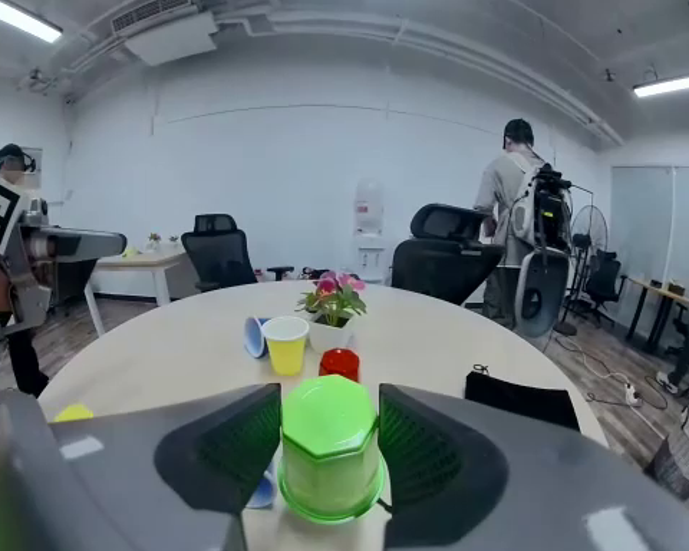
Locate an upright pale yellow cup and estimate the distance from the camera (centimetres).
column 287, row 343, 29.2 centimetres
Give a pixel on the upturned bright green plastic cup, and its distance along the optical axis in centimetres.
column 330, row 464, 8.8 centimetres
